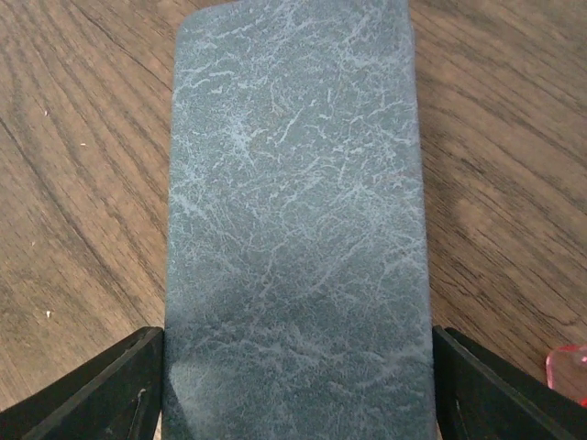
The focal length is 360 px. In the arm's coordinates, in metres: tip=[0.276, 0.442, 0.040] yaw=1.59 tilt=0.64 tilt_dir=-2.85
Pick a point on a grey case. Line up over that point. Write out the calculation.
Grey case: at (298, 338)
Going straight down, the gripper lands at: (297, 349)
Offset right in the picture ≈ 0.003 m
Offset up in the picture ≈ 0.005 m
Picture right, in the arm's axes = (cos(yaw), sin(yaw)) = (cos(1.59), sin(1.59)) = (-0.019, 1.000)
Picture up, in the arm's axes = (-sin(yaw), cos(yaw)) = (-1.000, -0.019)
Move = offset right × picture right + offset up × picture up = 0.003 × (-0.019, 1.000) + 0.005 × (-1.000, -0.019) = (-0.005, 0.003) m
Goal = tip + move = (0.276, 0.442) + (-0.005, 0.003) = (0.271, 0.445) m
Distance to move = √((-0.005)² + 0.003²) = 0.006 m
Lined up before the move (within 0.02 m)? 0.006 < 0.02, so yes
